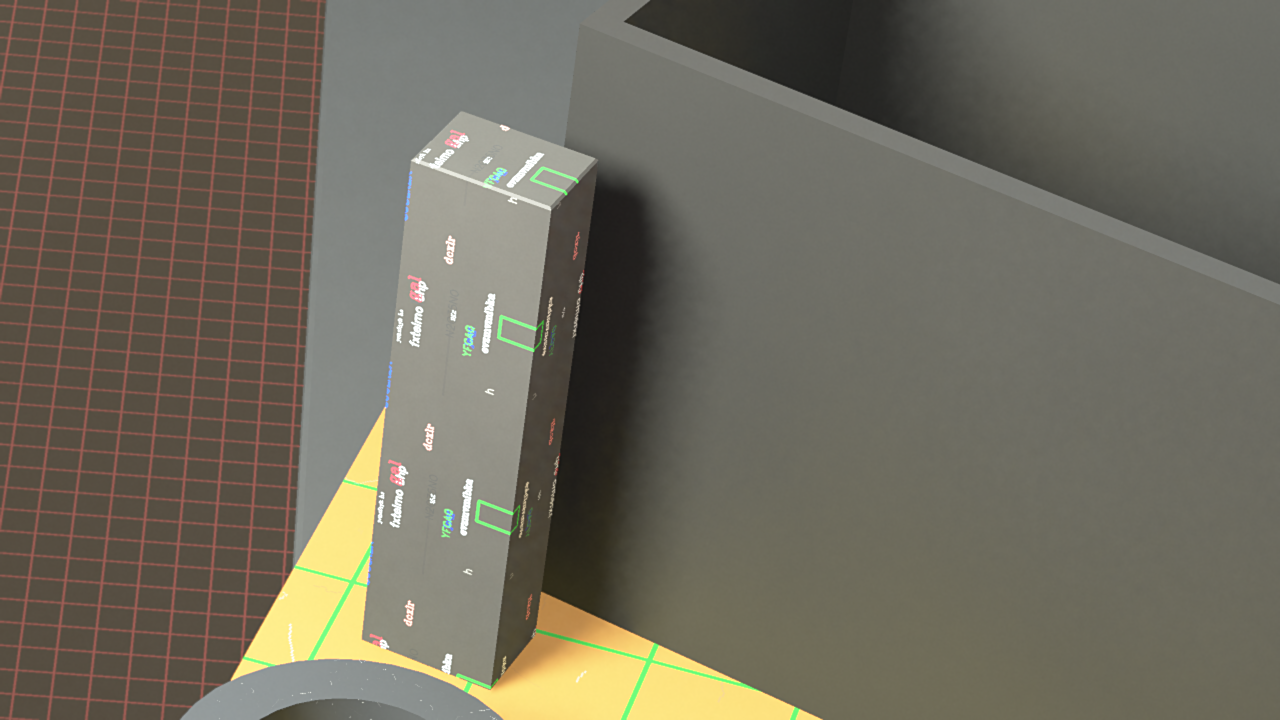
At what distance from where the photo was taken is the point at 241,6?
11.446 ft

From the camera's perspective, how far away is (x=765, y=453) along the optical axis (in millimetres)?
1416

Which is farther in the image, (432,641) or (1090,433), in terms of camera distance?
(432,641)

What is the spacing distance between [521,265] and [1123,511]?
199 mm

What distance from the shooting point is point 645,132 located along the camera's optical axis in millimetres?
1379

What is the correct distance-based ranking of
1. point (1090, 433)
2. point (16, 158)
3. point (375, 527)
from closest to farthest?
point (1090, 433) < point (375, 527) < point (16, 158)

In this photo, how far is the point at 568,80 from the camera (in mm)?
1763

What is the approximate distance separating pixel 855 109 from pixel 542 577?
8.89 inches

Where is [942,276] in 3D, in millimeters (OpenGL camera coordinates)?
(92, 25, -1347)

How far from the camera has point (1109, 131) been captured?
5.002 ft

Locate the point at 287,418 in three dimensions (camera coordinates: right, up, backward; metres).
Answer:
(-0.243, -0.040, -3.055)

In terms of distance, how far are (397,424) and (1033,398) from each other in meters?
0.20

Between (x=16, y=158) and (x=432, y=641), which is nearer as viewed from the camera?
(x=432, y=641)

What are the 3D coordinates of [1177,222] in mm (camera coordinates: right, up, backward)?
(186, 47, -1528)

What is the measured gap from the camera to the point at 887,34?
155.3 cm

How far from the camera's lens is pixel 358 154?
170.1 cm

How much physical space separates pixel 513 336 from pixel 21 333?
1774 millimetres

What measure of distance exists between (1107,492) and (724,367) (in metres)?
0.13

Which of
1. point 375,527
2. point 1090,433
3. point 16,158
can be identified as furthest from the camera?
point 16,158

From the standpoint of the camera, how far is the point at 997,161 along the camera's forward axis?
1.55 metres

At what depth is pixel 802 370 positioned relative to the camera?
1.39 meters

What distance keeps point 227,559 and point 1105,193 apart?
1463 mm

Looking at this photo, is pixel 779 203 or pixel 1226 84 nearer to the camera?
pixel 779 203
